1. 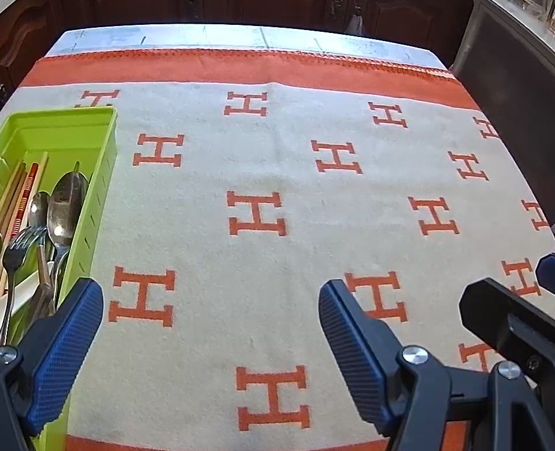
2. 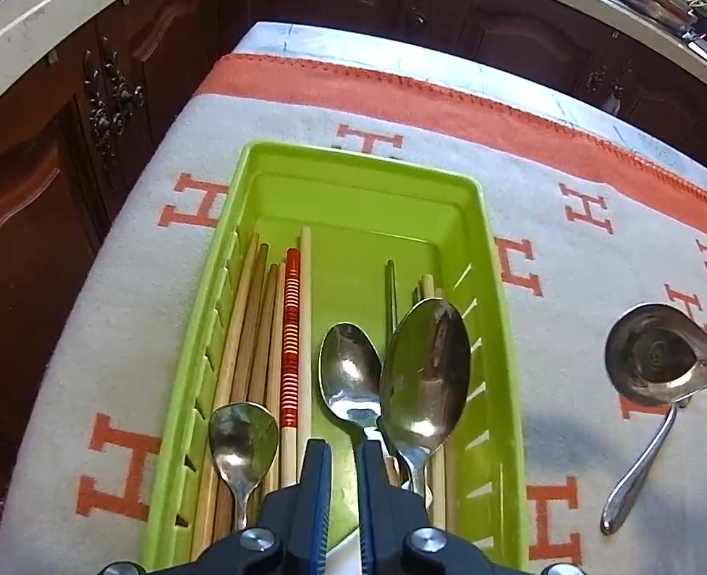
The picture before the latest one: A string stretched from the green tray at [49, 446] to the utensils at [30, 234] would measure 6 inches.
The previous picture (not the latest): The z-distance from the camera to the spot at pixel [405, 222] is 13 inches.
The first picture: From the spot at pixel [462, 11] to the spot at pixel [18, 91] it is 43 inches.
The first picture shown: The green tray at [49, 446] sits 6 inches from the camera.
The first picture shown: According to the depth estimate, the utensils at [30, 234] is 9 inches from the camera.
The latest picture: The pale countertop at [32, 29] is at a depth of 8 inches.
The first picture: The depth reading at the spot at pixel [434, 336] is 10 inches.
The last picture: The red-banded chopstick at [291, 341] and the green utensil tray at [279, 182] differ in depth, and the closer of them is the red-banded chopstick.
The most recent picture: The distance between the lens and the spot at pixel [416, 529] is 3 inches.
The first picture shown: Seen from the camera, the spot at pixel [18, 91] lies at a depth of 14 inches.
